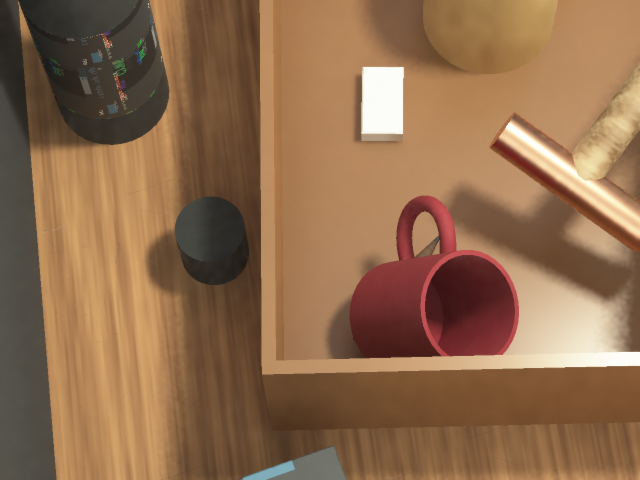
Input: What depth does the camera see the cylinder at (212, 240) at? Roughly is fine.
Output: 109 cm
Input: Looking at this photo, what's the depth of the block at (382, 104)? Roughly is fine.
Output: 115 cm
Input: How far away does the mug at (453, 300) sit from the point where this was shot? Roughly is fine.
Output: 109 cm
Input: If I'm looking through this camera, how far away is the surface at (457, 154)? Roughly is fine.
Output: 115 cm
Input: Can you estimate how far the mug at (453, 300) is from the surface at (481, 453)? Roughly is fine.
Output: 10 cm
